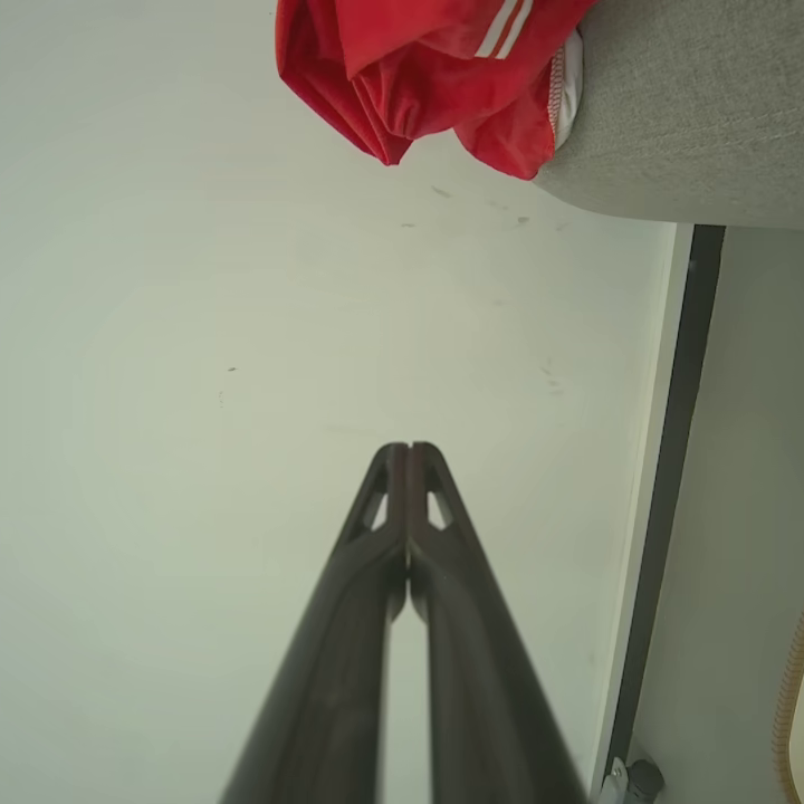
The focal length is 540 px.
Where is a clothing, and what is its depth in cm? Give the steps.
Location: (430, 79)
Edge pixels: (292, 89), (548, 89)
Apparent span = 548 - 292 = 256 px
Actual span ≈ 13.0 cm
Depth = focal length · actual span / apparent span = 540 · 13.0 / 256 = 27.4 cm
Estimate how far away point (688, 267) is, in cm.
64.0
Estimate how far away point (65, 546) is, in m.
0.692
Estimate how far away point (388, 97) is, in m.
0.260
